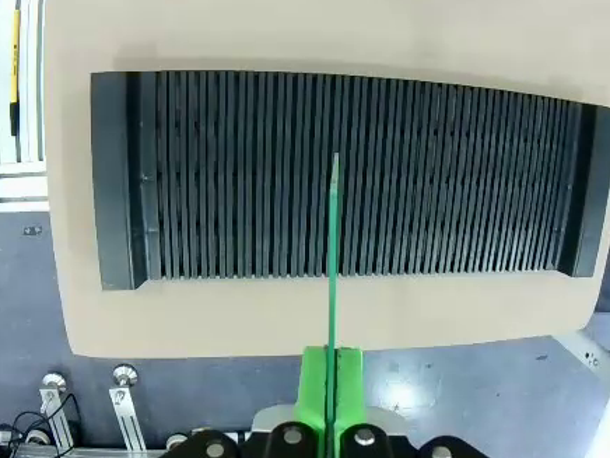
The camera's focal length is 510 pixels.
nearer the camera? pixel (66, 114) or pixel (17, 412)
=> Pixel (66, 114)
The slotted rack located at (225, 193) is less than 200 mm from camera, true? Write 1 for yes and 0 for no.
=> 0
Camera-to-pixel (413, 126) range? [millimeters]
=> Approx. 421 mm
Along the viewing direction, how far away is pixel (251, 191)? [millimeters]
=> Approx. 419 mm
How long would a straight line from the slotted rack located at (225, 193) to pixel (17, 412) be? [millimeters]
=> Approx. 1497 mm
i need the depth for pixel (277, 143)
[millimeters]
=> Approx. 409 mm
